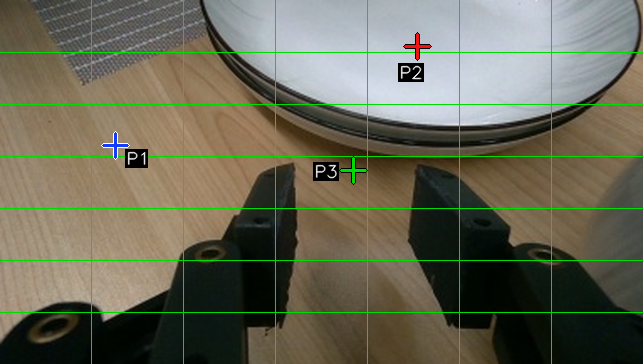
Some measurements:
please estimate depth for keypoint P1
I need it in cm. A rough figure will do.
15 cm
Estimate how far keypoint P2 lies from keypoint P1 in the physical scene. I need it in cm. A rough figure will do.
15 cm
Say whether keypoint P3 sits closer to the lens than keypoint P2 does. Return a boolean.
True
